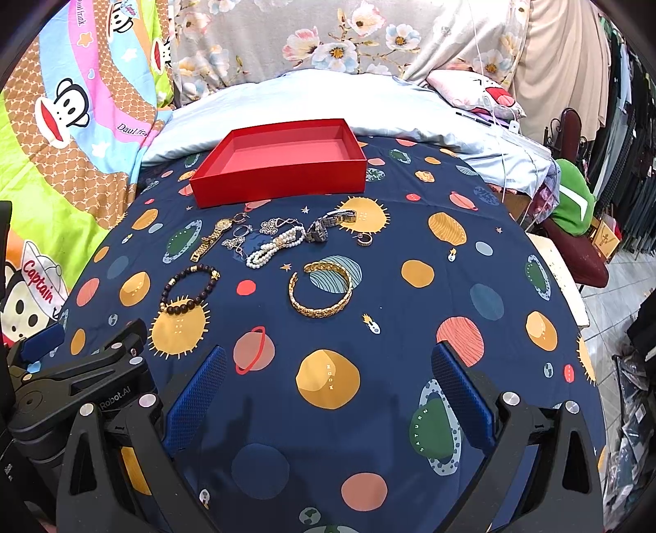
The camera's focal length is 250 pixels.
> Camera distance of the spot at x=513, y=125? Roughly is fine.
I'd say 521 mm.
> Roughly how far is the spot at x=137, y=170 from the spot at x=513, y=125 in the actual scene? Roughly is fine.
Somewhere around 1038 mm.
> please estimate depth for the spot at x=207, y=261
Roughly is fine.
259 mm from the camera.
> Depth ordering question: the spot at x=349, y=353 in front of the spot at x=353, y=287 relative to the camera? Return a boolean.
true
